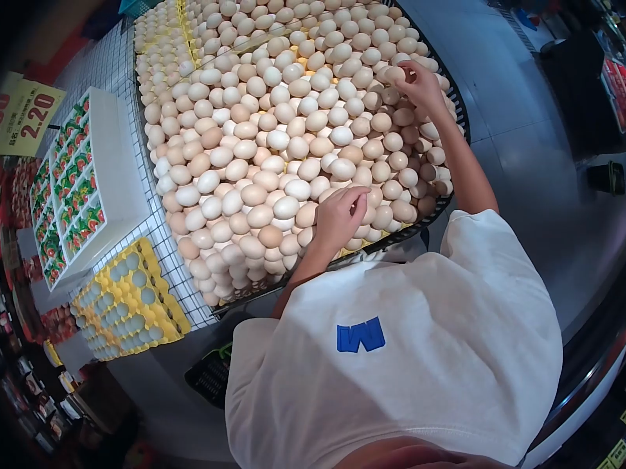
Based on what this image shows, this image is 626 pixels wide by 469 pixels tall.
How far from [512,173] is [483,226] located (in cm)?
165.1

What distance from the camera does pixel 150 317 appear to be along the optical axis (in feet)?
1.65

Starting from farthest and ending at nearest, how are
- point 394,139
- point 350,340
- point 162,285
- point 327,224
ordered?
point 162,285, point 394,139, point 327,224, point 350,340

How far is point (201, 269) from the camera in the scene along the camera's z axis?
46.6 cm

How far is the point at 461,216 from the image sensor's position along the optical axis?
0.30 meters

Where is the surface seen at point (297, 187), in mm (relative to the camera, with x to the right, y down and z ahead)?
(-32, -92, 464)

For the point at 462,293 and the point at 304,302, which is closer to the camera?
the point at 462,293

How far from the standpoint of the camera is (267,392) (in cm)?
21.9

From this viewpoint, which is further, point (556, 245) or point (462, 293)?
point (556, 245)

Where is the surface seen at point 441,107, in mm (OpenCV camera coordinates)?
(212, -219, 323)

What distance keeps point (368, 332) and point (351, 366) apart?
52 millimetres

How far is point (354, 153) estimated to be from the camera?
1.533 ft

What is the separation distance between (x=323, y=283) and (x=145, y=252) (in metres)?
0.52

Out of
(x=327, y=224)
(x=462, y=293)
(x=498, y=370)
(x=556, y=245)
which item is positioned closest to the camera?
(x=498, y=370)

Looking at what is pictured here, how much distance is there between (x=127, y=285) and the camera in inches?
19.78

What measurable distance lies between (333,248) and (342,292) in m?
0.09

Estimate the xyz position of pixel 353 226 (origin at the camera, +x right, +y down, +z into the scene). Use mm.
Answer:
(67, -13, 396)

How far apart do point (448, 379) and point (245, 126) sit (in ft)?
1.81

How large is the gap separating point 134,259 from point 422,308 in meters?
0.63

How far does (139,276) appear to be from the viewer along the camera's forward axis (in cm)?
49.2

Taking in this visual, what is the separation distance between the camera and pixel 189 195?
0.44m

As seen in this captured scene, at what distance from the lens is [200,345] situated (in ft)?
5.22

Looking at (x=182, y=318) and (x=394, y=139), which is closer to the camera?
(x=394, y=139)
